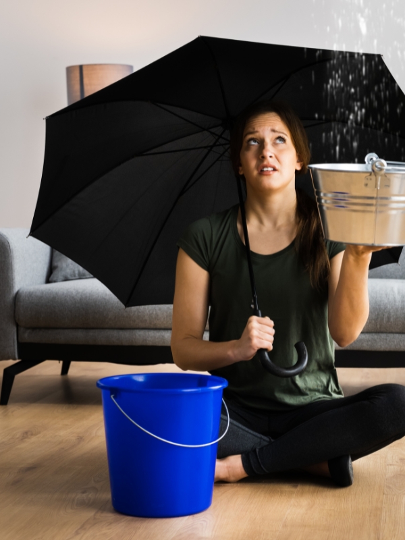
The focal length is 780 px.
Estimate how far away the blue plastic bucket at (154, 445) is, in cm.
152.5
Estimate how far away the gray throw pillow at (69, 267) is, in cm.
290.8
